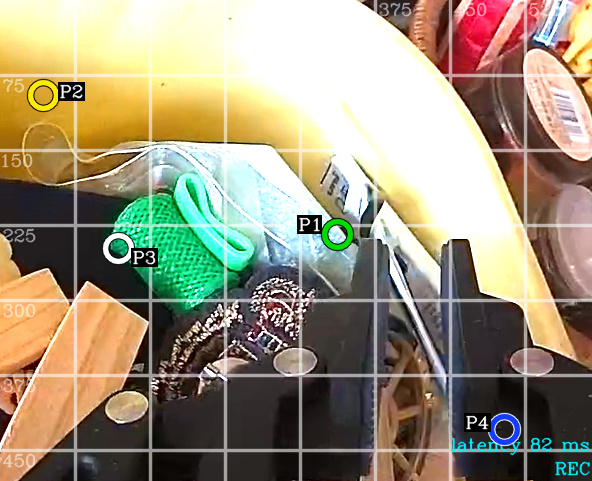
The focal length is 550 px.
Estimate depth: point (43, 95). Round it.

13 cm

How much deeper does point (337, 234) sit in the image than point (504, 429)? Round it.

8 cm

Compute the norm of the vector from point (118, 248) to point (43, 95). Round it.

4 cm

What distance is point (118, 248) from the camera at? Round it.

14 cm

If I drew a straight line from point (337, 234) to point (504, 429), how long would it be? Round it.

8 cm

